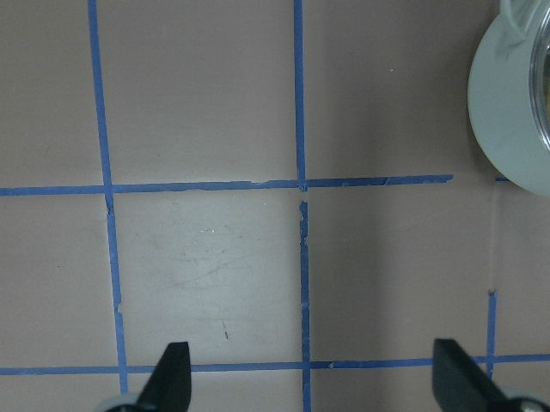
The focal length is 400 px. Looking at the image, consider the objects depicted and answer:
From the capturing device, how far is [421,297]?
19.99 inches

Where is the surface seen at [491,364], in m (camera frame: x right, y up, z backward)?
(0.280, -0.206, -0.521)

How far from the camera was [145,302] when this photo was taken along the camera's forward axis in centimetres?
50.8

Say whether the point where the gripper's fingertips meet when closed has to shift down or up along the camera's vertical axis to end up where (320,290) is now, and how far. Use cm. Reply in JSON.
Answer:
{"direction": "down", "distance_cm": 4.8}

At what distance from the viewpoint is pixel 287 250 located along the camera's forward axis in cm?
49.9

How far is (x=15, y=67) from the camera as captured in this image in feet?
1.538

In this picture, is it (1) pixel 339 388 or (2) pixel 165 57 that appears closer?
(2) pixel 165 57

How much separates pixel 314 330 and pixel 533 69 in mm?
370

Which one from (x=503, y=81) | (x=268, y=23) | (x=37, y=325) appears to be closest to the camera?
(x=503, y=81)

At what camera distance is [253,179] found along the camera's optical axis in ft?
1.598

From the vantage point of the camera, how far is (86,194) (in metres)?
0.490

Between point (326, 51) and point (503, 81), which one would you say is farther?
point (326, 51)

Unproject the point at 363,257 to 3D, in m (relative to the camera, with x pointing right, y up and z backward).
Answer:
(0.108, -0.063, -0.501)

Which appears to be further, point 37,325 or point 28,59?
point 37,325

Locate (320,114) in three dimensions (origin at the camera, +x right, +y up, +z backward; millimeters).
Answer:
(51, 111, -477)

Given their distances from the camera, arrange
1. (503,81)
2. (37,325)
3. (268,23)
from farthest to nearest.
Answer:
(37,325)
(268,23)
(503,81)

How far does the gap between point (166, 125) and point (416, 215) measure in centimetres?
32.4

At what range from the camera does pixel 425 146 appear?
1.580 feet

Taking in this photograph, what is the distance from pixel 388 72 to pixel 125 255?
390mm

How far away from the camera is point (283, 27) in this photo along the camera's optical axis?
1.519ft

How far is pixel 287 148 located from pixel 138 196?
19.2 cm

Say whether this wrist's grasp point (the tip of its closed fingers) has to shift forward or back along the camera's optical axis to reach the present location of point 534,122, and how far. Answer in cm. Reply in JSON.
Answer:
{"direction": "forward", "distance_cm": 19.2}

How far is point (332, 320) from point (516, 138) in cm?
29.5

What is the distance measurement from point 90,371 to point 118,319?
0.082 metres

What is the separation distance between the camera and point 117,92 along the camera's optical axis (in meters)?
0.473

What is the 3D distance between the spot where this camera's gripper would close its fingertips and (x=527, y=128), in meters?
0.326

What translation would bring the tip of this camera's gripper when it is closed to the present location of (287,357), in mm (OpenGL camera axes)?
(1, -138, -359)
